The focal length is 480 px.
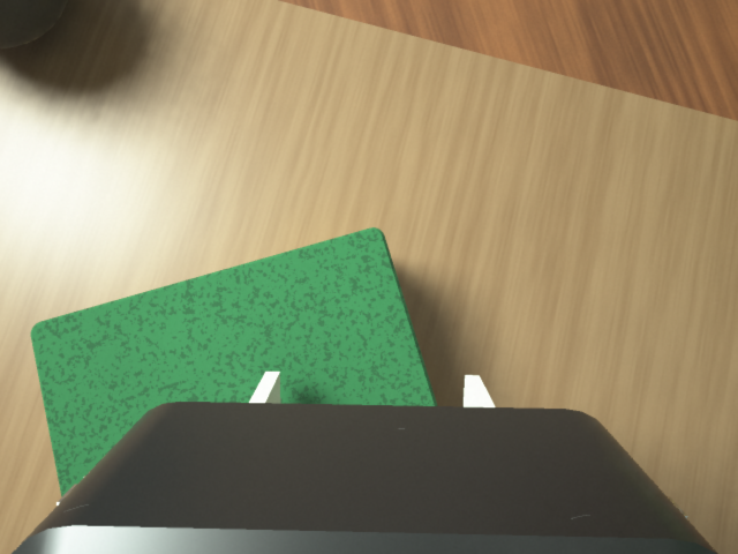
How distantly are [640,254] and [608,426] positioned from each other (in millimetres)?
68

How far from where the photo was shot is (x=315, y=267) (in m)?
0.146

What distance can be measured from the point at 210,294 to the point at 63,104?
0.116 metres

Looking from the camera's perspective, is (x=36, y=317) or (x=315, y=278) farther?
(x=36, y=317)

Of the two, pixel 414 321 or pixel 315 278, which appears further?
pixel 414 321

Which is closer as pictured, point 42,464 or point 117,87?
point 42,464

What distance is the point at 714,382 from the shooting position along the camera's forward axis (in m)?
0.181

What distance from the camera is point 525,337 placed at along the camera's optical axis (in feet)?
0.597

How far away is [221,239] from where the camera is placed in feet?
0.605

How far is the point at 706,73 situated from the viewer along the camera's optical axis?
20.3cm

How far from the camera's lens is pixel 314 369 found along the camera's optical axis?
0.141m

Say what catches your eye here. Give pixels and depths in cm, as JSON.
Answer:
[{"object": "sponge", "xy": [230, 344], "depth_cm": 14.1}]

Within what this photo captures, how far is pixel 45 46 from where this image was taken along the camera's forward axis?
195 millimetres

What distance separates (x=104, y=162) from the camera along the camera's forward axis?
188mm

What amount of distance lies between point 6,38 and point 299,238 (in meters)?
0.124

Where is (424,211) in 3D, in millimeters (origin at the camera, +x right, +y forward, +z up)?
(22, 189, 26)

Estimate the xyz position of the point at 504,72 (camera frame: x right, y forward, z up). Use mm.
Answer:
(57, 199, 85)

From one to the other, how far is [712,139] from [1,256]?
0.286 meters
